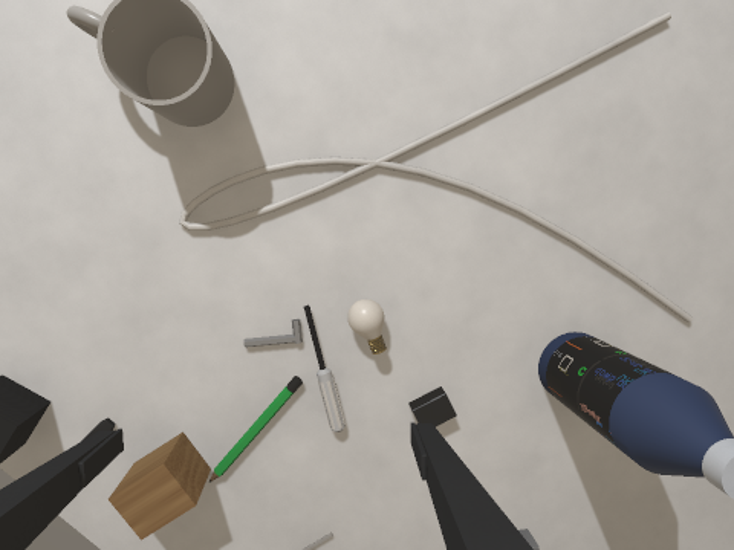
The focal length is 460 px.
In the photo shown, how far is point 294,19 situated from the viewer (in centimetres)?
36.2

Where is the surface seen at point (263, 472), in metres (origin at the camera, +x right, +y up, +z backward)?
(-0.095, -0.182, -0.416)

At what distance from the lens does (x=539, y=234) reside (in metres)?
0.410

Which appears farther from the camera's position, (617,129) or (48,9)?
(617,129)

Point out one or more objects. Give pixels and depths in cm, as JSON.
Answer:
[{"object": "mug", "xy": [162, 57], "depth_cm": 35.2}, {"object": "bottle", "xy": [652, 414], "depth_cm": 29.9}, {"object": "hex key", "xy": [277, 339], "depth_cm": 39.2}, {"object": "pencil", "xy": [256, 427], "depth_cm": 39.9}, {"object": "block", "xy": [433, 408], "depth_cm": 40.5}, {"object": "screwdriver", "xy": [326, 382], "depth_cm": 39.5}]

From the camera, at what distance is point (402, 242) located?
15.66 inches

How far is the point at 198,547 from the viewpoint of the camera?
1.377ft

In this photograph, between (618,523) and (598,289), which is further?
(618,523)

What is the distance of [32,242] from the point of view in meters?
0.365

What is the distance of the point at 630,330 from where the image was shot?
0.433 meters

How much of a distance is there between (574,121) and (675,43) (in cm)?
10.4

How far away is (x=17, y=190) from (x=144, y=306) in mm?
136

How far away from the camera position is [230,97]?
0.359 metres

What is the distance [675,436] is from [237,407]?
0.324 metres

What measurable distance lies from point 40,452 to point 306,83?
1.297 feet

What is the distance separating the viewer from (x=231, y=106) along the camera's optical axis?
1.202ft

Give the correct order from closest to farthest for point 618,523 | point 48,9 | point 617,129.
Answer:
point 48,9
point 617,129
point 618,523

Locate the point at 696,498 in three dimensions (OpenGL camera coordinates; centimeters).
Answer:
(32.2, -22.0, -46.6)
